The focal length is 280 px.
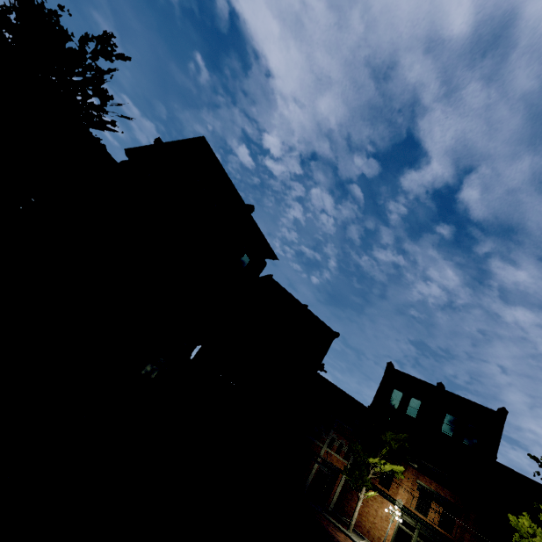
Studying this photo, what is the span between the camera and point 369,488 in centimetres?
2514

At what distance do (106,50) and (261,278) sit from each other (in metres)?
23.1

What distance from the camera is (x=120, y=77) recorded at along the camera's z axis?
70.0 m

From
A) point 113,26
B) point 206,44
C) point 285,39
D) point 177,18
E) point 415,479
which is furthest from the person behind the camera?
point 285,39

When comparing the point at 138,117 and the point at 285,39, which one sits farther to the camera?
the point at 285,39

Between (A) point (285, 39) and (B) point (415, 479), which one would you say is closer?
(B) point (415, 479)

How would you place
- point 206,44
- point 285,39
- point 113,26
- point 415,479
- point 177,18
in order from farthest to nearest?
1. point 285,39
2. point 206,44
3. point 177,18
4. point 113,26
5. point 415,479

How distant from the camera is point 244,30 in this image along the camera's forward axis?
76.5 meters

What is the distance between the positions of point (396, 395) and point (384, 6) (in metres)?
103

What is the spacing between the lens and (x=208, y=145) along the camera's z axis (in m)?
17.6

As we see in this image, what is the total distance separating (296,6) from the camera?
77142 millimetres

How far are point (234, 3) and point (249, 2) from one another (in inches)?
170

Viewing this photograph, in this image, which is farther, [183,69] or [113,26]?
[183,69]

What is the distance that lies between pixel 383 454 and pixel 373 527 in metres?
6.74

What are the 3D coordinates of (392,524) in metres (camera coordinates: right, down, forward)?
(10.39, 21.78, 23.79)

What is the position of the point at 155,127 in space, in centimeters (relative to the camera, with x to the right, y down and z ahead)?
(-3161, -3928, 7780)

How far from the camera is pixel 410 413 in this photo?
28.6m

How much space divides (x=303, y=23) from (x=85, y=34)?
97.3m

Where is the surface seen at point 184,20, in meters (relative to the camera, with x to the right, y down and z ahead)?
(-21.64, -62.28, 70.90)

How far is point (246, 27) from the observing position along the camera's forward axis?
76.3 metres

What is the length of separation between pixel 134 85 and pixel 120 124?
1013 centimetres

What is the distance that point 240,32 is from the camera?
76.4 meters

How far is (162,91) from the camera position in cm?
7536
